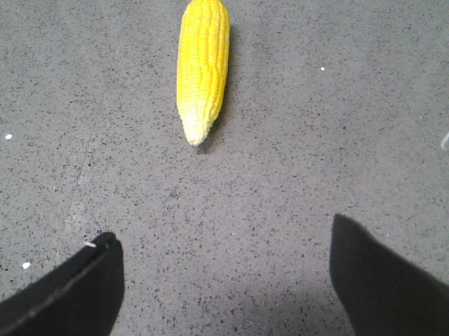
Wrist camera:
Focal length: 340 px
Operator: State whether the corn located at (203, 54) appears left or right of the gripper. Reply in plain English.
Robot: From what I can see, left.
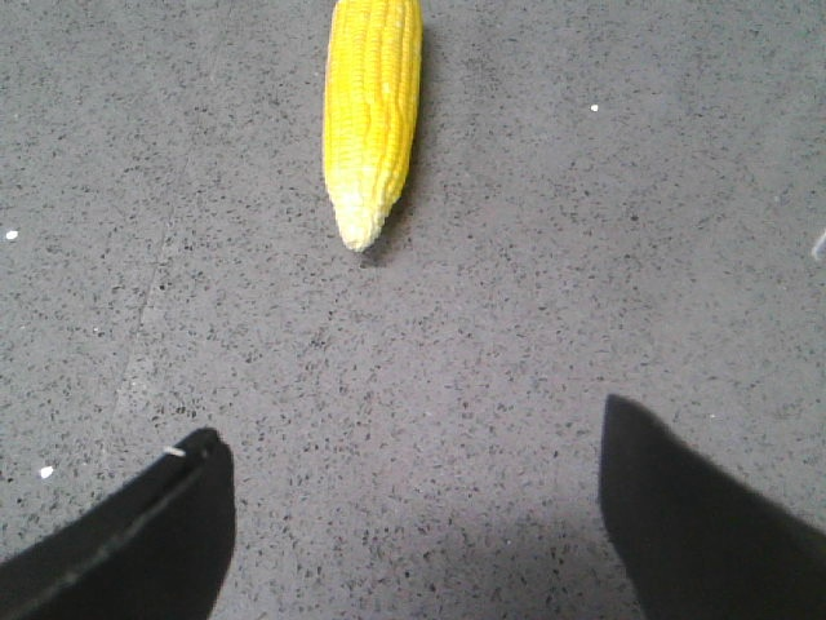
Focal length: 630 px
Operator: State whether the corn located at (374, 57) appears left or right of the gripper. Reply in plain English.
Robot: From what I can see, left.
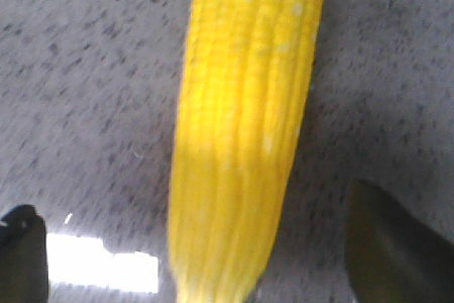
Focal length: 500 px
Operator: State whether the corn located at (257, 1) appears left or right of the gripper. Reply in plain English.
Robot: From what I can see, right.
